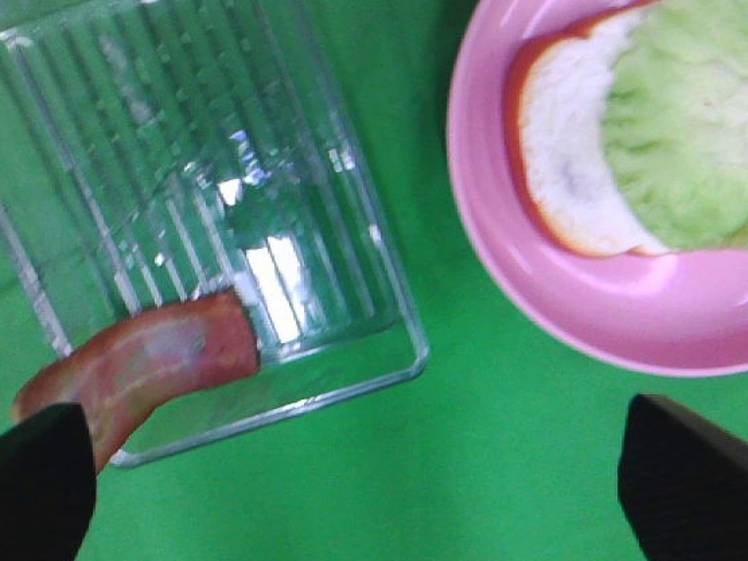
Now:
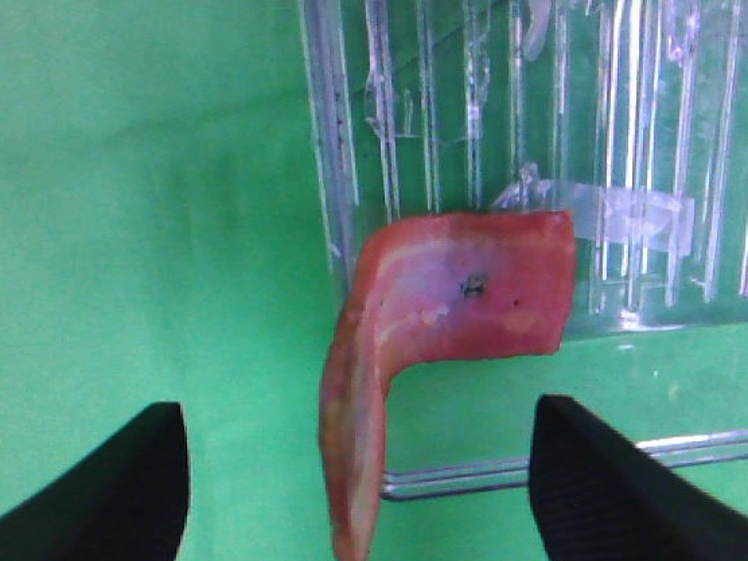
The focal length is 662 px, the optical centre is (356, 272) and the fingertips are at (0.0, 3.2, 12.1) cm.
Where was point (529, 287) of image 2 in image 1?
[225, 338]
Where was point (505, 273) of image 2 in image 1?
[210, 333]
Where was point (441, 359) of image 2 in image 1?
[191, 392]
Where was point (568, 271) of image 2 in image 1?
[243, 323]
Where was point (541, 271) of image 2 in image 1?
[228, 327]
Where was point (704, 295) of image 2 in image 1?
[344, 322]
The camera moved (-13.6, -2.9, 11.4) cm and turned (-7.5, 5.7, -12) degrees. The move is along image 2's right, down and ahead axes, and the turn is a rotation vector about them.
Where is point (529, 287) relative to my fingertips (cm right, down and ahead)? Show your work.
Match in image 1: (225, 338)
Lens distortion: small
Without the rotation = (225, 338) rotated by (7.5, -5.7, 12) degrees = (154, 216)
Parallax in x = 154 - 529 = -375 px
Pixels from centre = 154 - 356 = -202 px
Depth = (focal length · move right - pixels from centre · move ahead) / parallax = (662 · (-13.6) - (-202) · 11.4) / (-375) = (-9003.2 - (-2302.8)) / (-375) = -6700.4 / (-375) = 17.9 cm
Right of the camera = (x - centre x) · depth / focal length = (529 - 356) · 17.9 / 662 = 4.7 cm
Down from the camera = (y - centre y) · depth / focal length = (287 - 272) · 17.9 / 662 = 0.4 cm
Offset = (right, down, depth) - fingertips = (4.7, 0.4, 17.9) - (0.0, 3.2, 12.1) = (4.7, -2.8, 5.8) cm
Would the fingertips close on that exact spot? no
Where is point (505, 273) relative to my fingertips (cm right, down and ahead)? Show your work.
Match in image 1: (210, 333)
Lens distortion: small
Without the rotation = (210, 333) rotated by (7.5, -5.7, 12) degrees = (139, 208)
Parallax in x = 139 - 505 = -366 px
Pixels from centre = 139 - 356 = -217 px
Depth = (focal length · move right - pixels from centre · move ahead) / parallax = (662 · (-13.6) - (-217) · 11.4) / (-366) = (-9003.2 - (-2473.8)) / (-366) = -6529.4 / (-366) = 17.8 cm
Right of the camera = (x - centre x) · depth / focal length = (505 - 356) · 17.8 / 662 = 4.0 cm
Down from the camera = (y - centre y) · depth / focal length = (273 - 272) · 17.8 / 662 = 0.0 cm
Offset = (right, down, depth) - fingertips = (4.0, 0.0, 17.8) - (0.0, 3.2, 12.1) = (4.0, -3.2, 5.7) cm
Would the fingertips close on that exact spot? no
